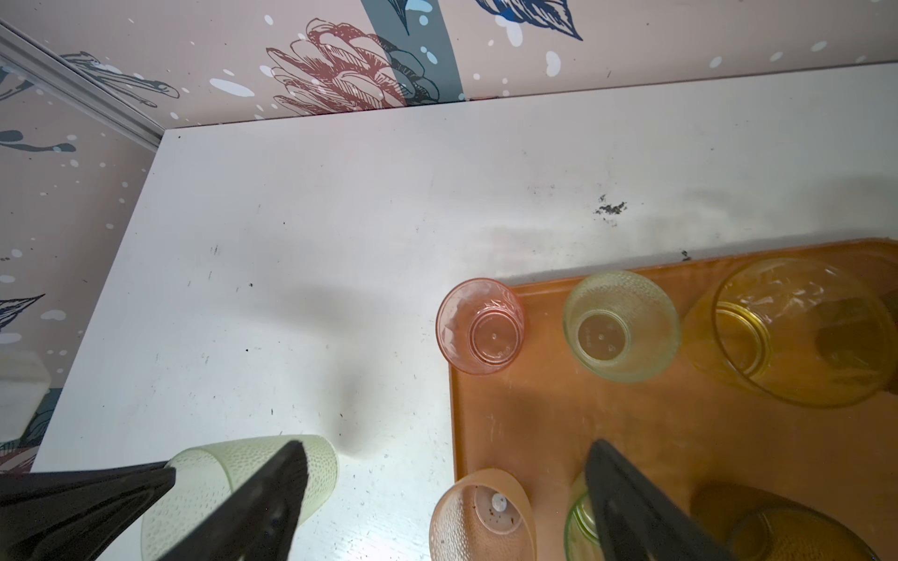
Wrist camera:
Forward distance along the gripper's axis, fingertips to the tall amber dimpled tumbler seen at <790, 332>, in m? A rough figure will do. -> 0.14
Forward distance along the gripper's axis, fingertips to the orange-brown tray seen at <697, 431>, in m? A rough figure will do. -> 0.11
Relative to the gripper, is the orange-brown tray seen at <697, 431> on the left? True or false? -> false
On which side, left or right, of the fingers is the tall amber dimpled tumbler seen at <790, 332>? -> right
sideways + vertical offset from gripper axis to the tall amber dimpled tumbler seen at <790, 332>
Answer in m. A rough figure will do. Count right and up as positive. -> (0.28, -0.06)
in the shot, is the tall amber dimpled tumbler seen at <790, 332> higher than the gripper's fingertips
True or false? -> true
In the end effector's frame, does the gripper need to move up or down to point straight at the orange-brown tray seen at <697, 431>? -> down
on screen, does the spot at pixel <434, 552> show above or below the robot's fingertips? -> below
